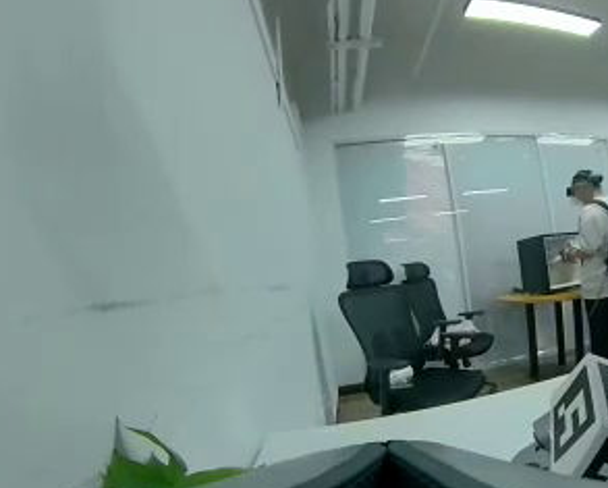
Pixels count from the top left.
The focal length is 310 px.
How far away does the surface at column 202, row 121 sit from the point where this was shot? Round it. I'd say 0.6 meters.
How far is the surface at column 413, row 171 from where the picture was taken? Round it. About 2.7 meters from the camera.
For this image, determine the depth of the surface at column 559, row 55. Round it. 2.5 meters from the camera.
Distance from the surface at column 202, row 121 to the surface at column 328, row 273? Round it. 2.2 meters or so.
